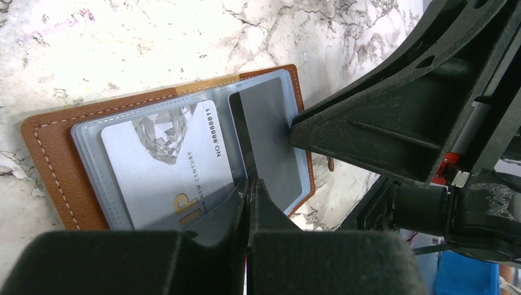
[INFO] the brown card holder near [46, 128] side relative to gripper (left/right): left
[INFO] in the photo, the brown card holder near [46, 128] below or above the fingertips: above
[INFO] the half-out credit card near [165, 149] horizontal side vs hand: left
